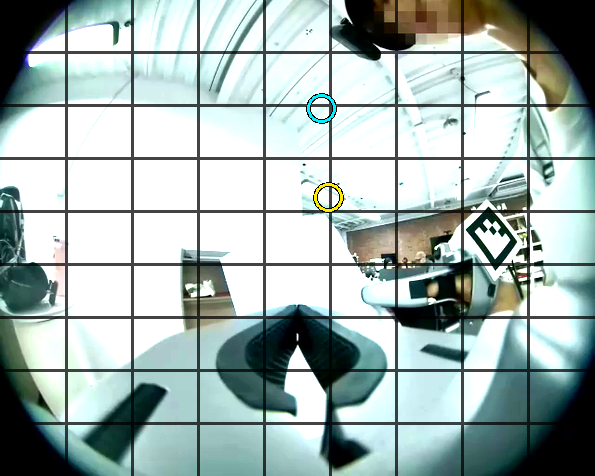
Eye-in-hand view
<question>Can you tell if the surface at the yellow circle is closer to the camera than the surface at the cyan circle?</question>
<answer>no</answer>
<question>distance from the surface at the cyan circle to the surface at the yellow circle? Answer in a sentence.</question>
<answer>Measured in 3D, the distance from the surface at the cyan circle to the surface at the yellow circle is 155 cm.</answer>
